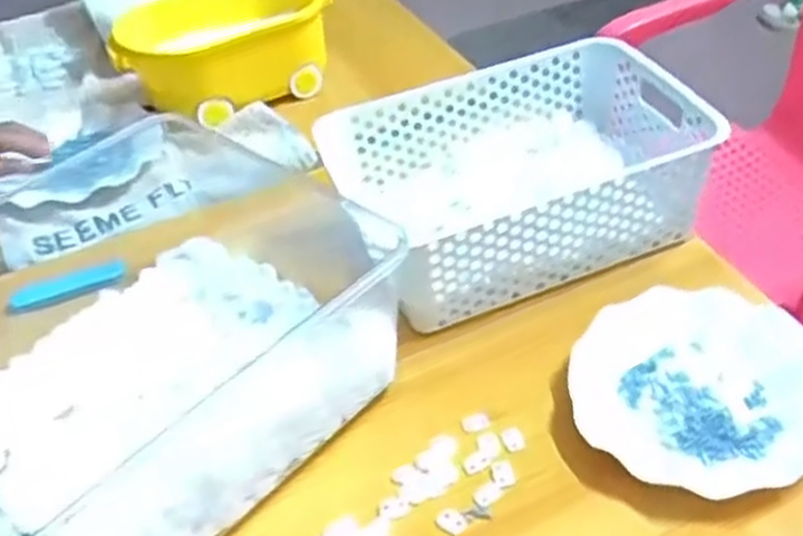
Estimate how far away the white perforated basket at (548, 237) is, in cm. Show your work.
Edge pixels: (380, 213), (701, 97)
Physical span ≈ 29.8 cm
Span in the image = sqrt((701 - 380)^2 + (213 - 97)^2) = 341 px
Focal length ≈ 820 px
Depth = focal length * physical span / span in the image = 820 * 29.8 / 341 = 71.7 cm
